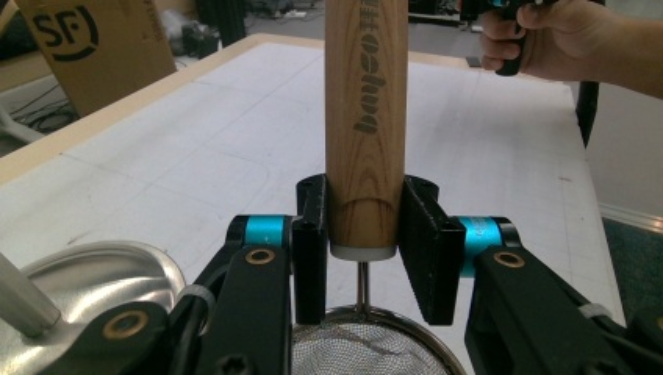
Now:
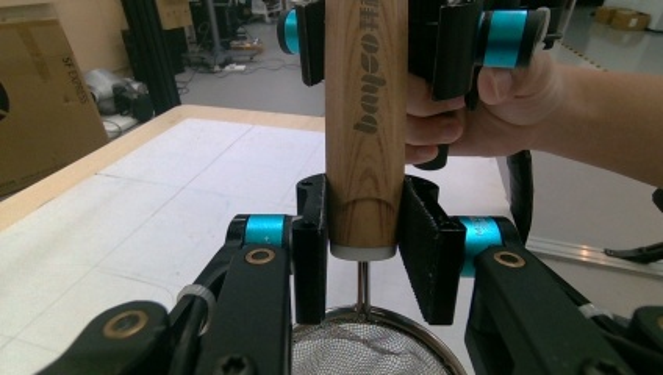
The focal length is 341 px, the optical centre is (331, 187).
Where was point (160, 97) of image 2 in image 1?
[228, 31]
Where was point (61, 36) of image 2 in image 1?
out of view
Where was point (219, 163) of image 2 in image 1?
[297, 77]
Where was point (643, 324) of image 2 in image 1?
on the gripper
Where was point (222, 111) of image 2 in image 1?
[295, 38]
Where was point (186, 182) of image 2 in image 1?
[269, 90]
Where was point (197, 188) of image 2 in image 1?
[279, 95]
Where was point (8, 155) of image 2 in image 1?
[97, 86]
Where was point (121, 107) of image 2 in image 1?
[189, 48]
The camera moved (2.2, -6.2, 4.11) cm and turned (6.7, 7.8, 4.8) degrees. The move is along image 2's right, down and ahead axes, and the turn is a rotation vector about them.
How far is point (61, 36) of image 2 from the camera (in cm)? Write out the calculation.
Match in image 1: out of view, so can't triangulate
Depth ≈ 149.2 cm
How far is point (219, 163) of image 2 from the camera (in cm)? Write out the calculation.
Match in image 1: (297, 77)
Lens distortion: small
Corrected for the turn = (297, 77) rotated by (-6.7, -7.8, -4.8) degrees = (243, 123)
Parallax in y = 123 − 163 = -40 px
Pixels from centre = 123 − 187 = -64 px
Depth = (focal length × move down − pixels from centre × move ahead) / parallax = (341 × (-6.2) − (-64) × 4.11) / (-40) = (-2114.2 − (-263.04)) / (-40) = -1851.16 / (-40) = 46.3 cm
